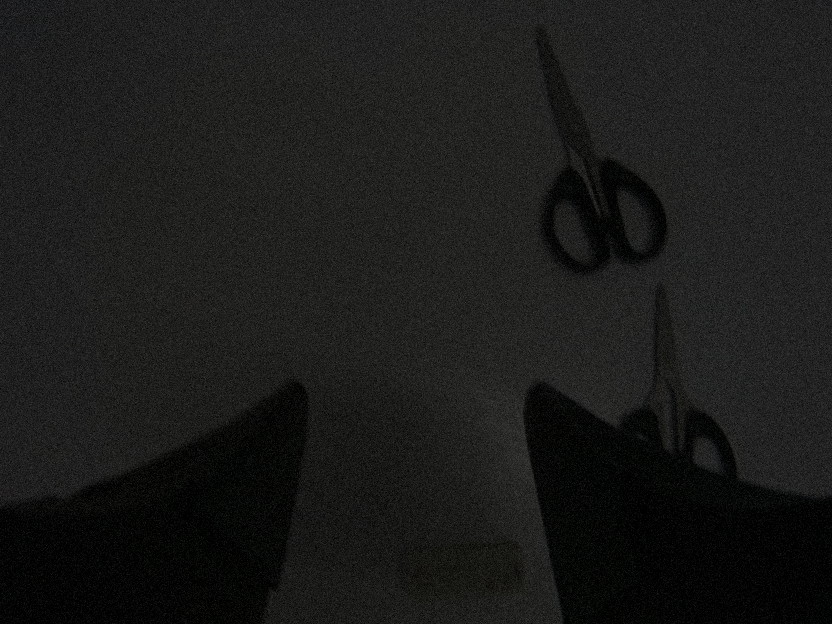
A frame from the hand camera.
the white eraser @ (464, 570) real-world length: 55 mm
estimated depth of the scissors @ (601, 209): 275 mm
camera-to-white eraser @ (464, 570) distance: 232 mm
